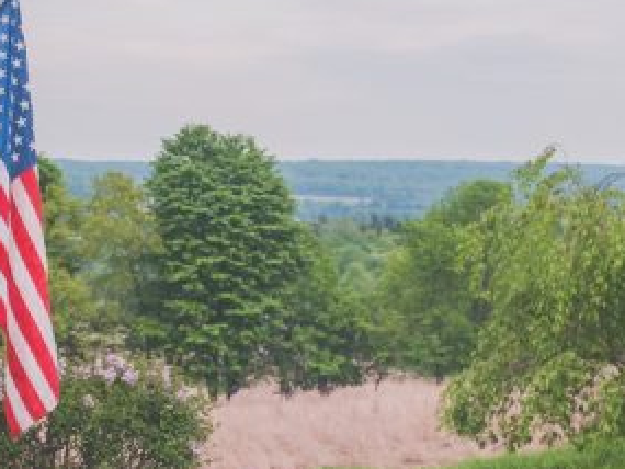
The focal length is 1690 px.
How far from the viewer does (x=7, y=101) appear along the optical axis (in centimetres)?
947

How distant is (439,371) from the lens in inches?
2783

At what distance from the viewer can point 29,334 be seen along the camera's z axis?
9.18m

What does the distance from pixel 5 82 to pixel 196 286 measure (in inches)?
1972

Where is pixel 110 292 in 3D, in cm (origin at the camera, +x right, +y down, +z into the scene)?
(-721, 208, 6068)

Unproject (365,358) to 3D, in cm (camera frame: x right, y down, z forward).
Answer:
(230, 541, 7378)

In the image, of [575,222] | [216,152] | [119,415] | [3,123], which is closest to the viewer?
[3,123]

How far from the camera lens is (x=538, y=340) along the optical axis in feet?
70.2

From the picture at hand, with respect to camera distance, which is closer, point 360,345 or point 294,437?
point 294,437

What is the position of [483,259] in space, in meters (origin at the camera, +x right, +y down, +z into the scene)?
(2.40, 0.35, 23.67)

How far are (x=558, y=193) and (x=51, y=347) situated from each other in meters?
13.7

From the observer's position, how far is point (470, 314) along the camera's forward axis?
70179mm

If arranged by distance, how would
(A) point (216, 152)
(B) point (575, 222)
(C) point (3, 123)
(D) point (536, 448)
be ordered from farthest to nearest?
(A) point (216, 152), (D) point (536, 448), (B) point (575, 222), (C) point (3, 123)

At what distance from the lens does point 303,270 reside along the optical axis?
206 feet

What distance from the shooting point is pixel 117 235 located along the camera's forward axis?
58.8 metres

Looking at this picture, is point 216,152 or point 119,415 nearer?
point 119,415

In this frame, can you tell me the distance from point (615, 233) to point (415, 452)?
12.6m

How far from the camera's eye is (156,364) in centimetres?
1486

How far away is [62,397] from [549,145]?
10344 millimetres

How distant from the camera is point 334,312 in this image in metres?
68.7

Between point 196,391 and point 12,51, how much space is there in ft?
19.3

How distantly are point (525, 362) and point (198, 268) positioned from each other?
125 feet
